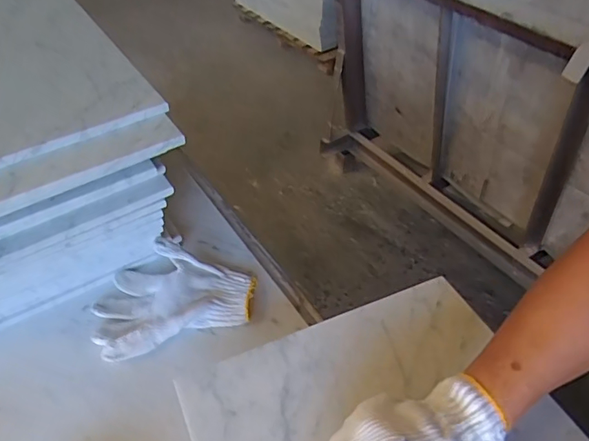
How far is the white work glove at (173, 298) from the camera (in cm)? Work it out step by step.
Edges: (91, 337), (255, 288)
Physical span ≈ 20.7 cm
Span in pixels = √((255 − 91)² + (337 − 288)²) = 171 px
Focal length ≈ 480 px
Distance from the camera = focal length × physical span / span in pixels = 480 × 20.7 / 171 = 58.1 cm
